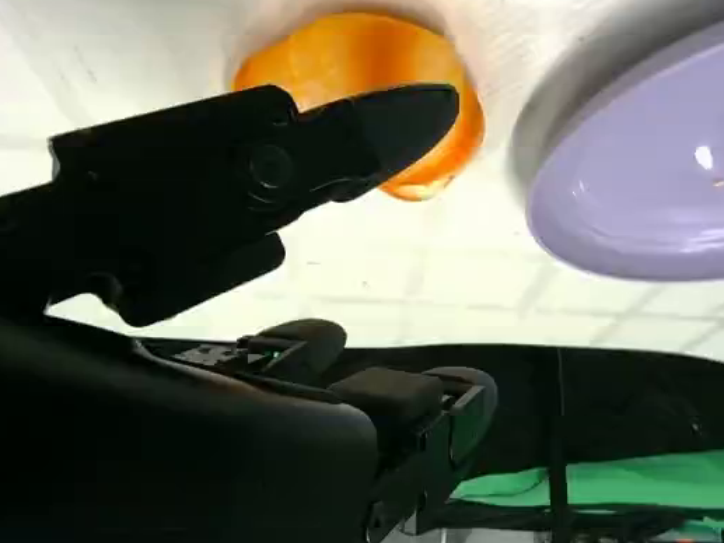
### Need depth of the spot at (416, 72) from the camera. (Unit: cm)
20.5 centimetres

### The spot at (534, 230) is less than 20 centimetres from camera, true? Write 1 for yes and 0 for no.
0

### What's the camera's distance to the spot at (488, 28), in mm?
206 millimetres

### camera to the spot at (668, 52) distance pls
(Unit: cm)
18.5 centimetres

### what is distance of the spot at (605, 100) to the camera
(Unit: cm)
20.0 centimetres

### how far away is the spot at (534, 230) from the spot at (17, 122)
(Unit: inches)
10.3 inches

